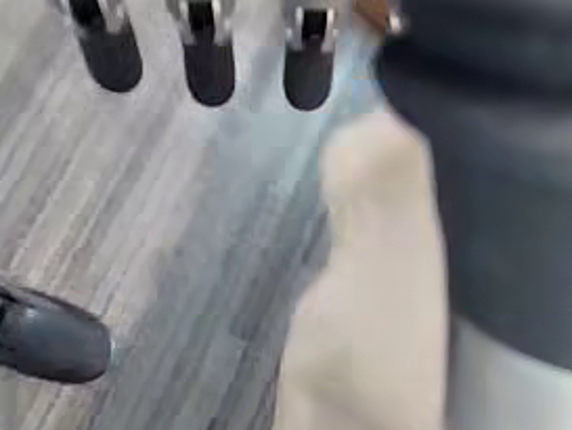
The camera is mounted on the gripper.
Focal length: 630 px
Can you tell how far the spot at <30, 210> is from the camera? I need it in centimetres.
roughly 55.8 centimetres
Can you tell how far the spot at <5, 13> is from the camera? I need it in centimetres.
roughly 57.3 centimetres
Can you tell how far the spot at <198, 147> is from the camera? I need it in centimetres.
roughly 61.7 centimetres
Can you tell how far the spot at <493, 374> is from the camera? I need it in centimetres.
roughly 6.5 centimetres
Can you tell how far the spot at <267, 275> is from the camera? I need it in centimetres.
roughly 62.1 centimetres
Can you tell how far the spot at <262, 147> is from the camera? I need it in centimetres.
roughly 63.9 centimetres
